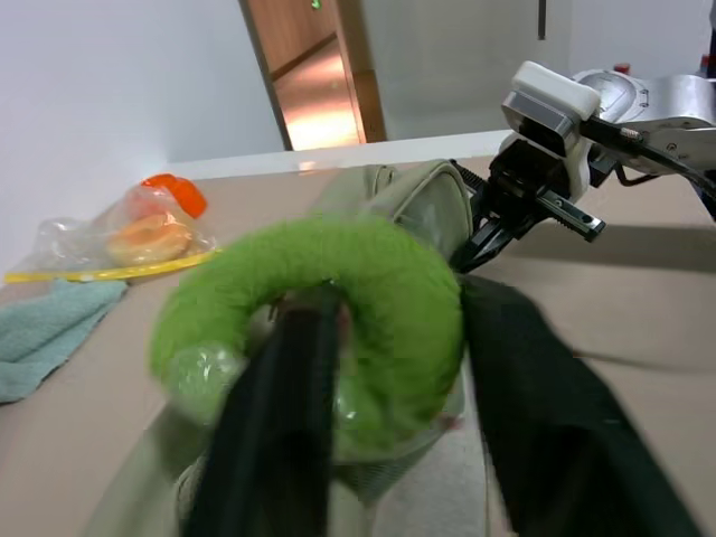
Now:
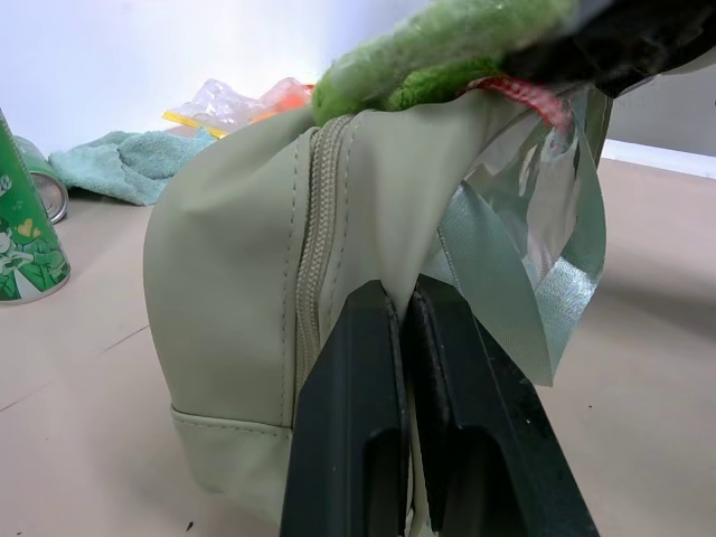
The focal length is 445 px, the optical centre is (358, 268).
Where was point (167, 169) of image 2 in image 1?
[33, 341]
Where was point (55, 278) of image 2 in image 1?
out of view
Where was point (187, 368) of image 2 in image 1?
out of view
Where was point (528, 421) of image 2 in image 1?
on the gripper
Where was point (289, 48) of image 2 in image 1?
[118, 139]
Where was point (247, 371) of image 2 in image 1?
out of view
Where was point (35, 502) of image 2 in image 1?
out of view
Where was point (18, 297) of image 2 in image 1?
out of view
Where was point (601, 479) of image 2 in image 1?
out of view
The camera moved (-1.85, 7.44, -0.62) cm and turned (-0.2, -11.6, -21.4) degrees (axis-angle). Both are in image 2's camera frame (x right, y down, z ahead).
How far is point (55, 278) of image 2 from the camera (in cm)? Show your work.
In image 1: out of view, so can't triangulate
Estimated depth ≈ 31.3 cm
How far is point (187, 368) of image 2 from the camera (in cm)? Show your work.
In image 1: out of view, so can't triangulate
Estimated depth ≈ 12.7 cm
